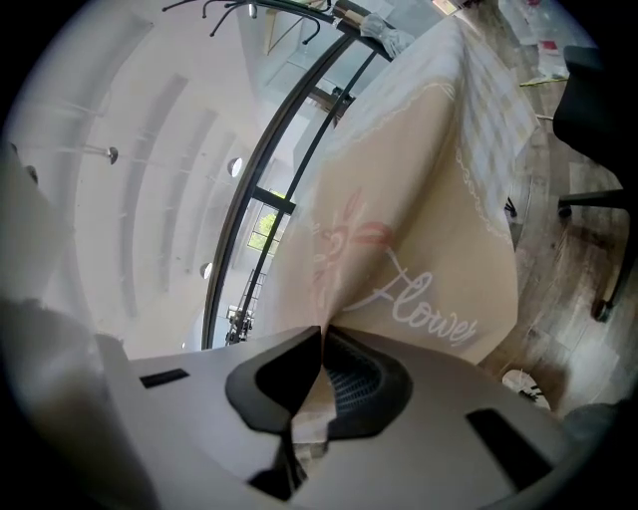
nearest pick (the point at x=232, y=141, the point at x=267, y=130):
the point at x=267, y=130
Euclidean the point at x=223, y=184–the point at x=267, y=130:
185.3in
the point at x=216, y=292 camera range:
27.4in
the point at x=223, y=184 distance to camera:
155.8in
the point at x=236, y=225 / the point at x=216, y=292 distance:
14.9in
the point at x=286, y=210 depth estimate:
26.4in
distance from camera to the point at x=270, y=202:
25.4in
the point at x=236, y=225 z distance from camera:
24.7in
